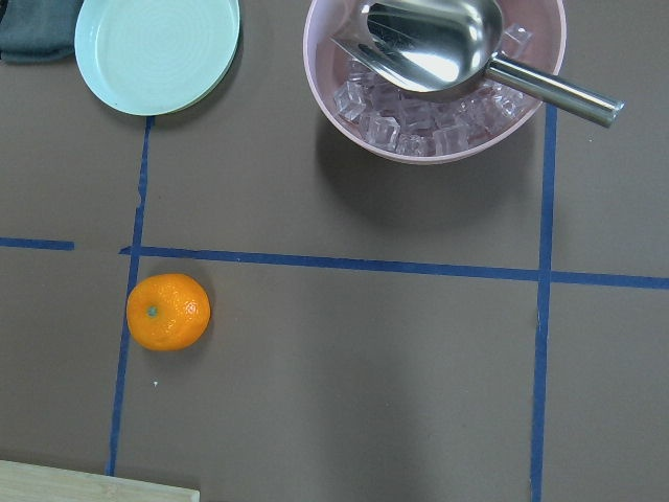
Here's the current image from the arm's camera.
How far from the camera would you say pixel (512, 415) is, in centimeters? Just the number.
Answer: 42.7
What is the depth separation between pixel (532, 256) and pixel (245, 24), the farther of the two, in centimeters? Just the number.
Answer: 7.0
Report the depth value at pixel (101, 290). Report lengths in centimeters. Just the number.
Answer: 50.6
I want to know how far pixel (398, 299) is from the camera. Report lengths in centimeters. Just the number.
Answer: 45.3
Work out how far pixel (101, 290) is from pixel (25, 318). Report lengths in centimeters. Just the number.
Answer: 9.5
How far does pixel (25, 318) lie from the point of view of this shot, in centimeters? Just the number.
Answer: 51.8
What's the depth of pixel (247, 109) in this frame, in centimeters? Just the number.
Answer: 49.7
